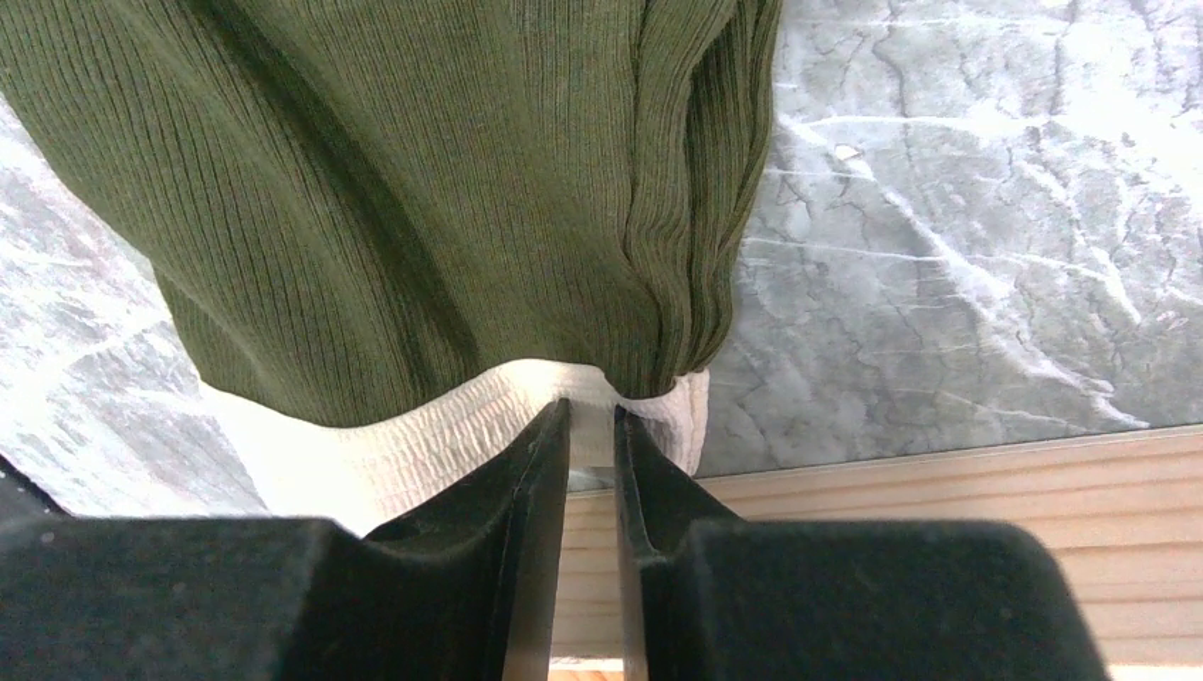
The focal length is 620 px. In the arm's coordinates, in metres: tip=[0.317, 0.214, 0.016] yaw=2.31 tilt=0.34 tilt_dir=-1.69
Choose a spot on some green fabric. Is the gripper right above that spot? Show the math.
Green fabric: at (423, 187)
Spot straight below the gripper: (596, 395)
Offset right in the image ≈ -0.027 m
Offset up in the image ≈ 0.059 m
Image right, in the arm's axes = (cos(yaw), sin(yaw)) = (cos(2.31), sin(2.31)) = (-0.674, 0.739)
Image up, in the arm's axes = (-sin(yaw), cos(yaw)) = (-0.739, -0.674)
Move = offset right × image right + offset up × image up = -0.027 × (-0.674, 0.739) + 0.059 × (-0.739, -0.674) = (-0.025, -0.060) m
Target = tip + move = (0.317, 0.214) + (-0.025, -0.060) = (0.292, 0.154) m
Length of the move = √((-0.025)² + (-0.060)²) = 0.065 m
Lined up (within 0.02 m)? 0.065 ≥ 0.02, so no
